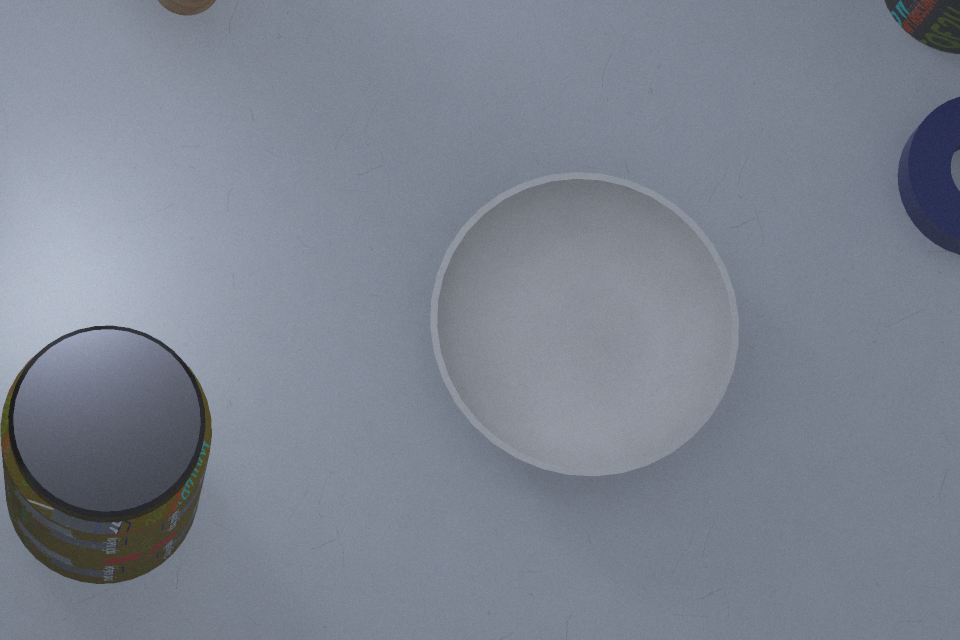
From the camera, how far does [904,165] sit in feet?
4.791

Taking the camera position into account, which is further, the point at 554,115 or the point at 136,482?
the point at 554,115

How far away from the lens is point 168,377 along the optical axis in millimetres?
1257

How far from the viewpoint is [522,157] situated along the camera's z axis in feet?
4.765

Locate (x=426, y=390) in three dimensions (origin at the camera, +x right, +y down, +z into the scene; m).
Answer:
(-0.023, 0.031, 1.422)

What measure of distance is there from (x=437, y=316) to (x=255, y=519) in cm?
11.6

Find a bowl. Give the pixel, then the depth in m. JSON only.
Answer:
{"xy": [584, 324], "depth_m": 1.434}

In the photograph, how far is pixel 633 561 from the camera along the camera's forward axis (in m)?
1.416

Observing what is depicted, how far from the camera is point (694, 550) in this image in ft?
4.659

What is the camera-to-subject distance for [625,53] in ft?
4.822

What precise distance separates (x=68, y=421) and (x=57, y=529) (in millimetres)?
51

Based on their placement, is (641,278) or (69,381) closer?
(69,381)

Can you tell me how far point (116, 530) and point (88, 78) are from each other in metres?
0.259

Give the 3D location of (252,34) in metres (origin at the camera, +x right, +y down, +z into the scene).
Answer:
(-0.101, -0.126, 1.450)

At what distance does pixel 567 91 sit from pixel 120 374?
0.979ft

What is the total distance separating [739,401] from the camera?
4.719ft

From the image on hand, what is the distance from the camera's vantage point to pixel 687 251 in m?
1.430
